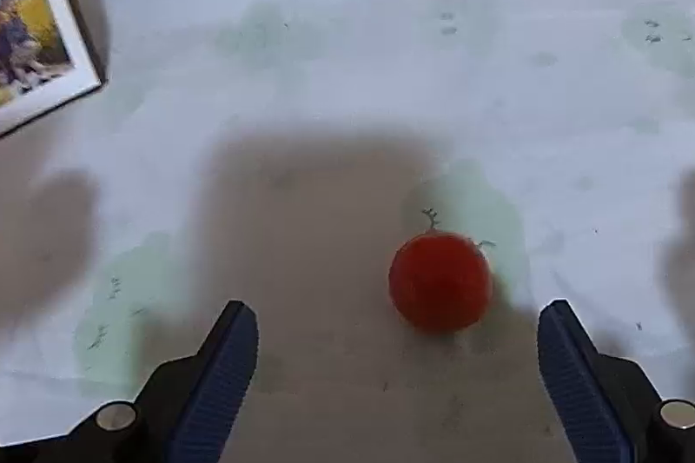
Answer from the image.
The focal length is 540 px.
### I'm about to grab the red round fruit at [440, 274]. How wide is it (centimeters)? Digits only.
2.9

